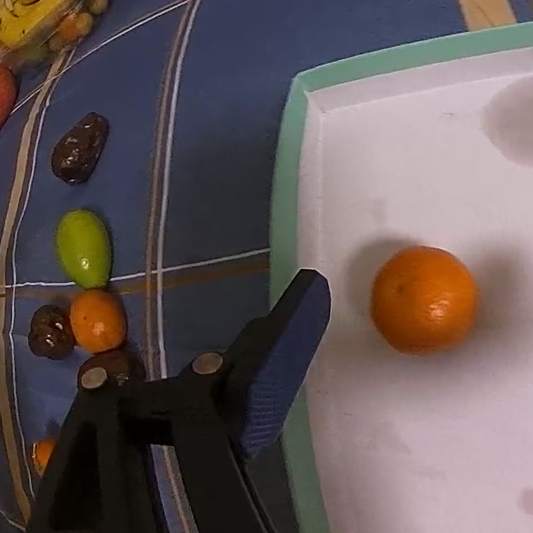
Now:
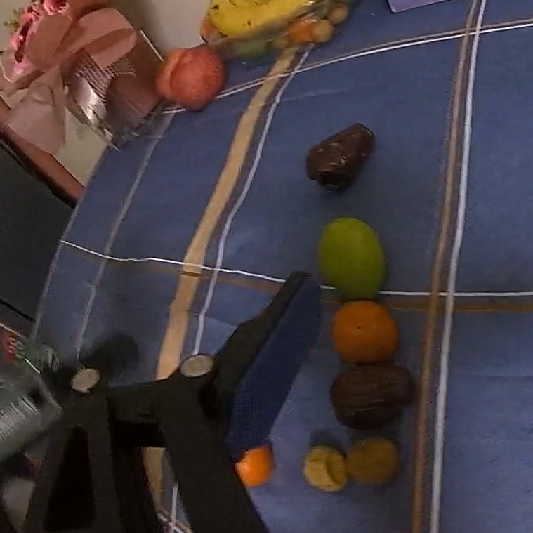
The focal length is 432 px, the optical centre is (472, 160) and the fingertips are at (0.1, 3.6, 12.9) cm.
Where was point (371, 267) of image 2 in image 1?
[90, 255]
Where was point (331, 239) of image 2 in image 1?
[62, 234]
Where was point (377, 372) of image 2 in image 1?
[109, 359]
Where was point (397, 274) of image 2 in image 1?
[121, 258]
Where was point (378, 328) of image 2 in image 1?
[98, 315]
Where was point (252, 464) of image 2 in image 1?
[38, 455]
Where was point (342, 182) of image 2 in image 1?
[81, 176]
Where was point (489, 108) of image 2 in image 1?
[197, 70]
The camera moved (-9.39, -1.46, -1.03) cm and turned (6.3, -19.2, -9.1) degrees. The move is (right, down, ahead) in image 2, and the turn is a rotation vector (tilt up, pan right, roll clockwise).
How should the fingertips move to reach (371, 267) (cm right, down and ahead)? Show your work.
In image 1: (90, 255)
Lens distortion: too large to triangulate
Estimated depth ≈ 22.7 cm
Right of the camera ≈ -5.6 cm
Down from the camera ≈ 5.8 cm
Offset = (right, down, depth) - fingertips = (-5.6, 5.8, 22.7) - (0.1, 3.6, 12.9) = (-5.7, 2.2, 9.8) cm
Is that point where the fingertips would close? no
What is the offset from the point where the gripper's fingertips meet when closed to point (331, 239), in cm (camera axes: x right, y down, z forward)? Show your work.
In image 1: (62, 234)
Lens distortion: too large to triangulate
Estimated depth ≈ 23.2 cm
Right of the camera ≈ -8.0 cm
Down from the camera ≈ 4.4 cm
Offset = (right, down, depth) - fingertips = (-8.0, 4.4, 23.2) - (0.1, 3.6, 12.9) = (-8.1, 0.8, 10.3) cm
Is that point where the fingertips would close? no
